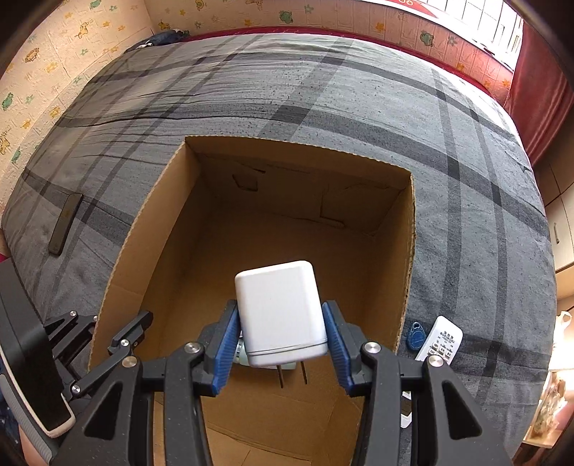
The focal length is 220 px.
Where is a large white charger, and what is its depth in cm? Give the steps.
Position in the image: (278, 298)
Edge pixels: (241, 321), (320, 307)
Apparent size = √((320 - 241)² + (321 - 307)²) = 80 px
Physical size ≈ 4.0 cm
Distance from the camera = focal length · physical size / apparent size = 220 · 4.0 / 80 = 11.0 cm
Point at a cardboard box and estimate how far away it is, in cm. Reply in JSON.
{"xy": [230, 206], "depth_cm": 28.1}
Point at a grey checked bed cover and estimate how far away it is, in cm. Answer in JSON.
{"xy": [469, 256], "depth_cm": 23.0}
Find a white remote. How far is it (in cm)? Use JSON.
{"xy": [443, 340], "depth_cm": 18.6}
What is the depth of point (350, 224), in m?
0.248
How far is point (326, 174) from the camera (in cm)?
18.7
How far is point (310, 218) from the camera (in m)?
0.262
